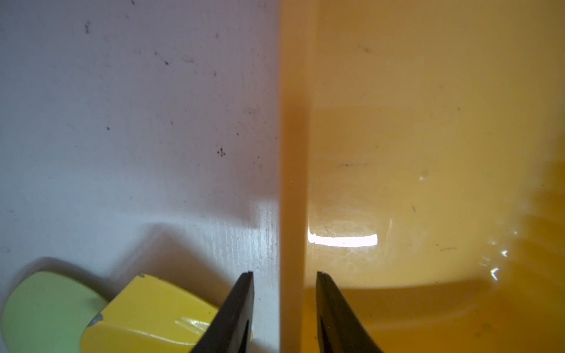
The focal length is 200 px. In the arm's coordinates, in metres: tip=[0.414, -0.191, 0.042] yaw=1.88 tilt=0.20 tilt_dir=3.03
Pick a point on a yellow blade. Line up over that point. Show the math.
Yellow blade: at (146, 312)
Going straight down, the gripper lands at: (280, 249)
Error right in the picture ≈ -0.078 m
Error up in the picture ≈ -0.028 m
Picture right, in the arm's axes = (cos(yaw), sin(yaw)) = (cos(1.88), sin(1.88)) = (-0.304, 0.953)
Picture up, in the arm's axes = (-sin(yaw), cos(yaw)) = (-0.953, -0.304)
Move = error right × picture right + error up × picture up = -0.078 × (-0.304, 0.953) + (-0.028) × (-0.953, -0.304) = (0.050, -0.066) m
New position = tip + move = (0.414, -0.191) + (0.050, -0.066) = (0.464, -0.257) m
Length of the move = √(0.050² + (-0.066)²) = 0.083 m
Already lined up (within 0.02 m)? 0.083 ≥ 0.02, so no
